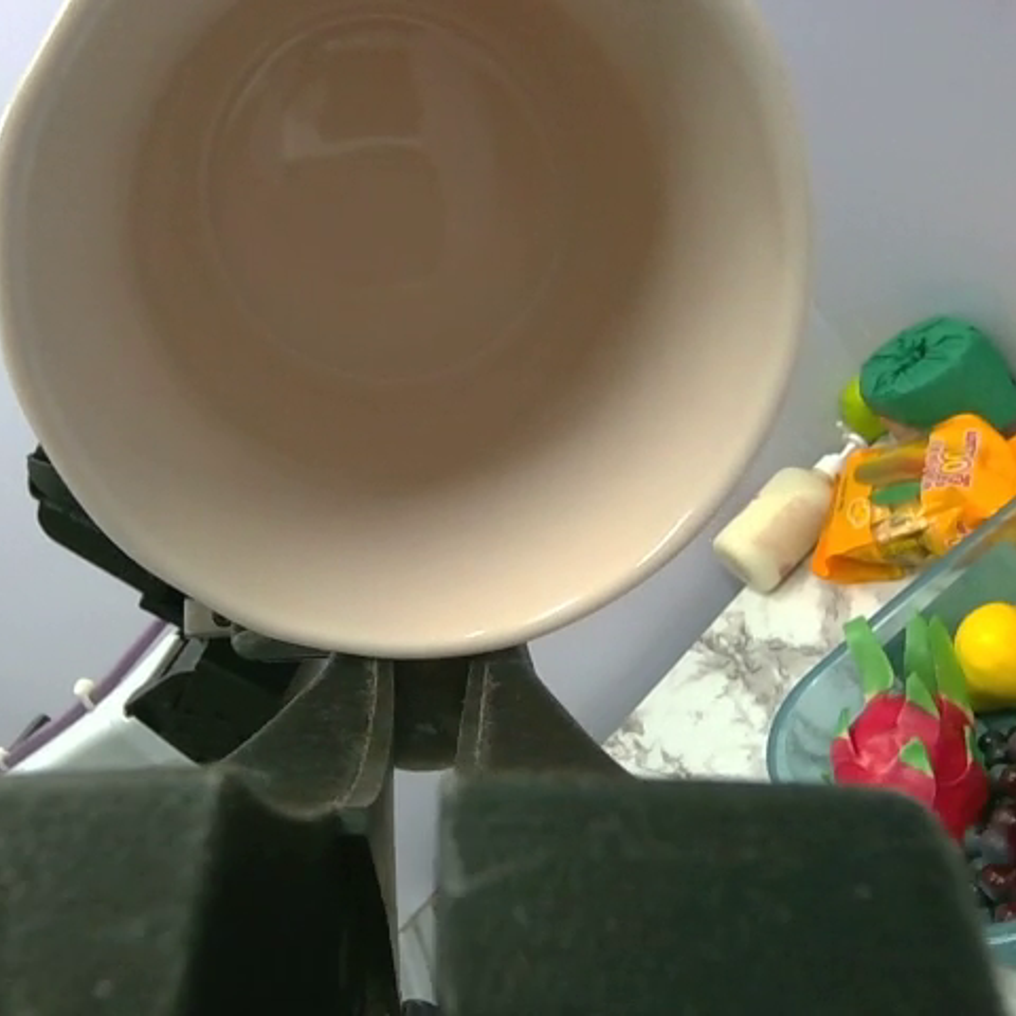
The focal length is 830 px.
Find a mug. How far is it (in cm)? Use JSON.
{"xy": [401, 301], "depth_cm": 14.5}
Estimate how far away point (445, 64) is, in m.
0.130
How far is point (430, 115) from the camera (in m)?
0.134
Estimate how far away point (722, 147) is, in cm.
10.1
